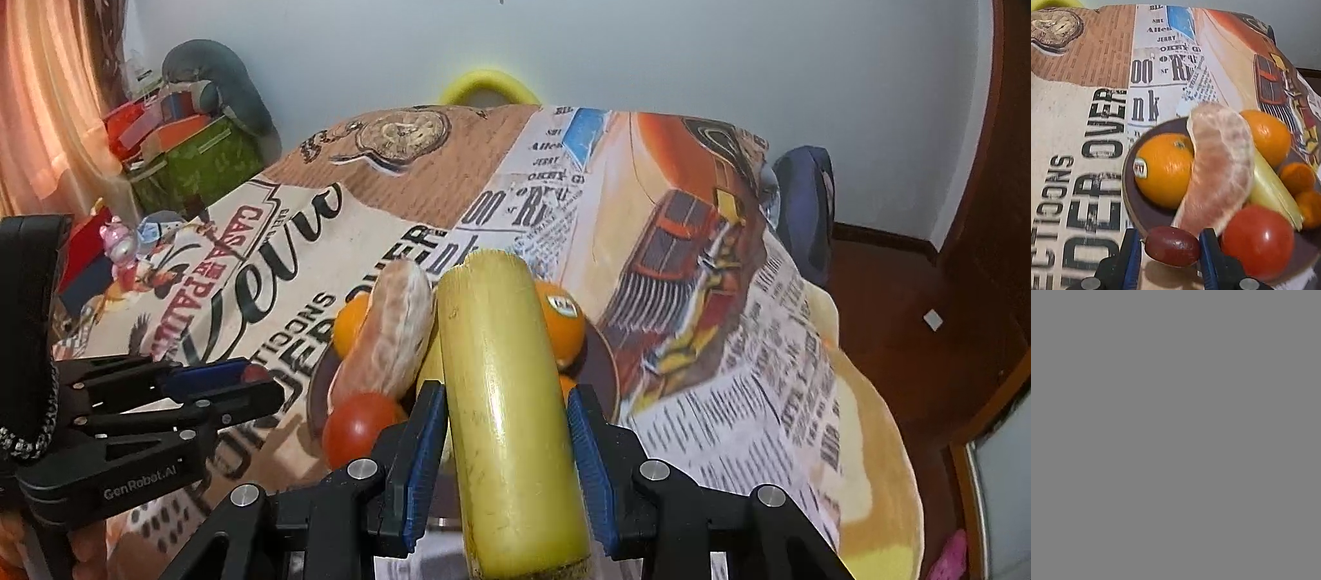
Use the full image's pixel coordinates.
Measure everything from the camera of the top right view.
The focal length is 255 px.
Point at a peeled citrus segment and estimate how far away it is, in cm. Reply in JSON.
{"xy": [1219, 173], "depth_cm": 16.5}
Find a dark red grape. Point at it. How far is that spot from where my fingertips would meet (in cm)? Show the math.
Where the fingertips would meet: pixel (1171, 237), depth ≈ 13.1 cm
Dark red grape: pixel (1173, 247), depth ≈ 11.2 cm
Forward = object depth − fingertip depth = 11.2 − 13.1 = -1.9 cm
Right of the fingertips ≈ 0.1 cm
Down from the fingertips ≈ 0.0 cm
Total distance = √(forward² + right² + down²) = √((-1.9)² + 0.1² + 0.0²) = 1.9 cm
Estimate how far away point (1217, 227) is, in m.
0.16
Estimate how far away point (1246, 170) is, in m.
0.16
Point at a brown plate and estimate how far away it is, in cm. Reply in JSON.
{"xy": [1316, 250], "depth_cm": 17.6}
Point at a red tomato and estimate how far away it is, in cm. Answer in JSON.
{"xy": [1257, 242], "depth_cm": 13.9}
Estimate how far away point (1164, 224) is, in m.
0.19
